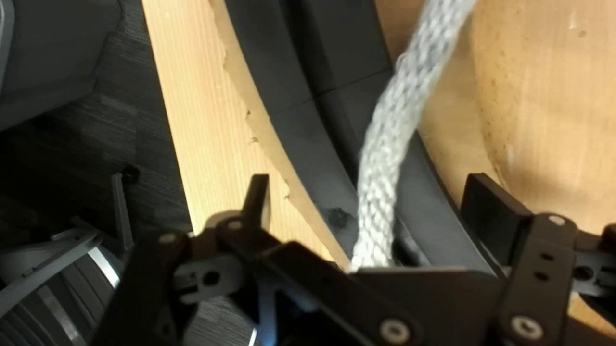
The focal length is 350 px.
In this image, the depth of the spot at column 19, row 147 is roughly 1.59 meters.
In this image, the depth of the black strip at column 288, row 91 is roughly 0.17 meters.
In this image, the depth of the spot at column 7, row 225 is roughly 1.79 meters.
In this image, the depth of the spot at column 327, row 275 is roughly 0.08 meters.
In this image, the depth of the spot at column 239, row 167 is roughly 0.29 meters.
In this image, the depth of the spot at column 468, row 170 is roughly 0.18 meters.
